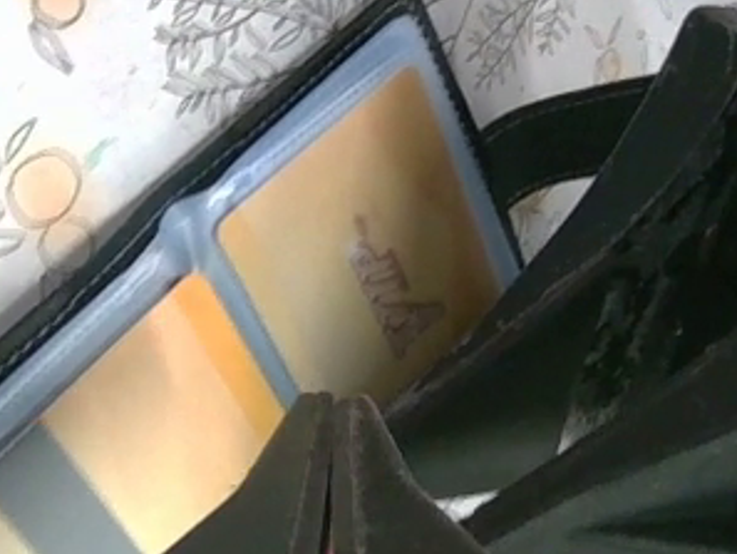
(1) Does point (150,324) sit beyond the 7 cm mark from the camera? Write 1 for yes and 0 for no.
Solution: 1
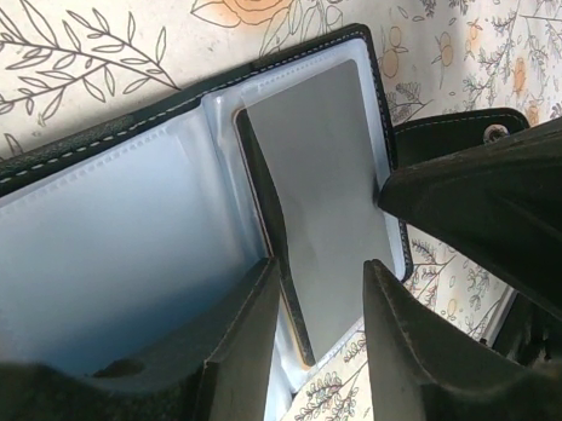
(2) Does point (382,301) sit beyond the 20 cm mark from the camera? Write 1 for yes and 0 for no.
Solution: 0
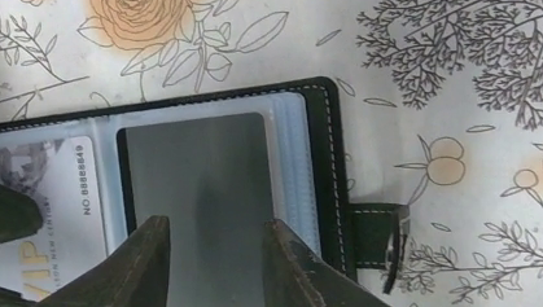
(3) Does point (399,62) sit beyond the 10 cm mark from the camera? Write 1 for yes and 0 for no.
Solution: 1
